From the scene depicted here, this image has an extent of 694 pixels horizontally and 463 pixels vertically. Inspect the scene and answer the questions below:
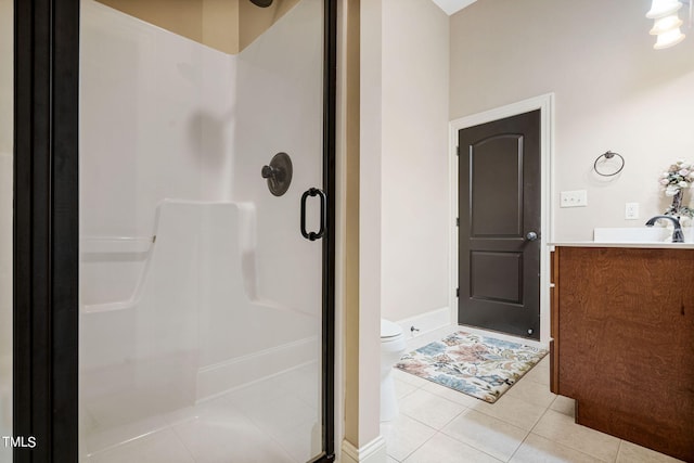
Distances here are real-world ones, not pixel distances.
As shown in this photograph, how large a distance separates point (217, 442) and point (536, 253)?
8.15ft

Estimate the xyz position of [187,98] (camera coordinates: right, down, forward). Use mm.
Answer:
(-798, -665, 1586)

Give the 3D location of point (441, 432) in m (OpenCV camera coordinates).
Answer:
(0.43, 0.91, 1.44)

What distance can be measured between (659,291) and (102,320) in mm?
2203

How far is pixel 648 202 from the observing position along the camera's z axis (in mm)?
2064

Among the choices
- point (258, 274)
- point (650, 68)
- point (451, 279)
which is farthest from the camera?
point (451, 279)

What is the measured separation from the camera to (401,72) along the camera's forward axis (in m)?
2.52

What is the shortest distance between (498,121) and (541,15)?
33.5 inches

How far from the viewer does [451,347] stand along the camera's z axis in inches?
99.6

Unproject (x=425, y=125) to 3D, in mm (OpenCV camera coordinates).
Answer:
(687, -929, 2779)

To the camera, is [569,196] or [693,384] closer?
[693,384]

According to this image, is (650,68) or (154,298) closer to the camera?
(154,298)

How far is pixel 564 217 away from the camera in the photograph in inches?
95.1

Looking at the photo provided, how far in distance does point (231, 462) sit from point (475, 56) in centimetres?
342

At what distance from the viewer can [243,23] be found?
1549 mm

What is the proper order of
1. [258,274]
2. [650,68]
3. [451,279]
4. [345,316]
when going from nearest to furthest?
[345,316] < [258,274] < [650,68] < [451,279]

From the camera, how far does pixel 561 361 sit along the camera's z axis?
4.92ft

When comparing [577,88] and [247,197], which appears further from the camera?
[577,88]

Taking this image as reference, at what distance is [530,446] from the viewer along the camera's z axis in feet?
4.37

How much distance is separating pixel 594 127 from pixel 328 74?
86.3 inches

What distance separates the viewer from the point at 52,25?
0.66 metres

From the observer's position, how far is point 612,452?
50.8 inches

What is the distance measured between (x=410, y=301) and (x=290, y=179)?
5.46ft
